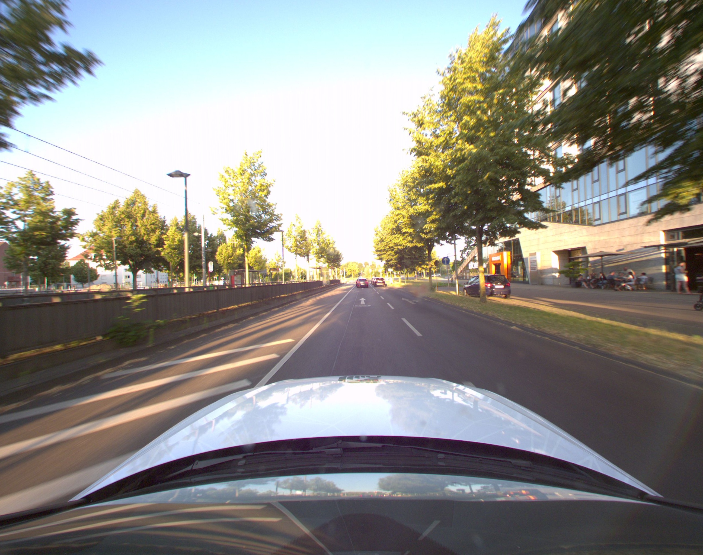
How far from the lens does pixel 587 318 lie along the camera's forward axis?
817 cm

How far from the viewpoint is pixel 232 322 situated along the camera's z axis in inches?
357

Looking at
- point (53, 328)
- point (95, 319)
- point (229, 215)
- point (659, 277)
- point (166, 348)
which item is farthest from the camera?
point (659, 277)

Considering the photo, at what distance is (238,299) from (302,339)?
5.82 metres

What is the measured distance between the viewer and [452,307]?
13178 millimetres

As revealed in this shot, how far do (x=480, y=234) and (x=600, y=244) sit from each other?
1513cm

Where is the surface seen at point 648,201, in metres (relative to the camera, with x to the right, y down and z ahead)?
(5.39, -1.36, 4.86)

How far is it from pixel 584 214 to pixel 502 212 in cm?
1807

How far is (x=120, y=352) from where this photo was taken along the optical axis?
17.4 feet

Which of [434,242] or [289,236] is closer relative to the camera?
[434,242]

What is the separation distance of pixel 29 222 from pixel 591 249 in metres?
36.7

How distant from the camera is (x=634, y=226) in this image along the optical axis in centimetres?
1818

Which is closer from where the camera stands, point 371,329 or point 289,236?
point 371,329

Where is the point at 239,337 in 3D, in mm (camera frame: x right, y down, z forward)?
(-3107, 1615, 6962)

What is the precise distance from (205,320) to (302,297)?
11026mm

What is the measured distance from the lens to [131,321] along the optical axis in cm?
574

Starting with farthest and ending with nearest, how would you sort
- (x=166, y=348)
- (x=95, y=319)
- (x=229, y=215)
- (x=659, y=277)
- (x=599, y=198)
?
(x=599, y=198) → (x=659, y=277) → (x=229, y=215) → (x=166, y=348) → (x=95, y=319)

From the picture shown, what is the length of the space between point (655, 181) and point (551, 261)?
24.8 m

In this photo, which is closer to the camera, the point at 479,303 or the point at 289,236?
the point at 479,303

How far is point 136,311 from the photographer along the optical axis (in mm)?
5656

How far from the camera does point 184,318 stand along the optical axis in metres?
7.98

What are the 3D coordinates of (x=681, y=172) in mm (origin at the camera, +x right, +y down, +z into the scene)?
(5847, -1842, 4730)

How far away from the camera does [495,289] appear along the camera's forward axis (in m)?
16.4
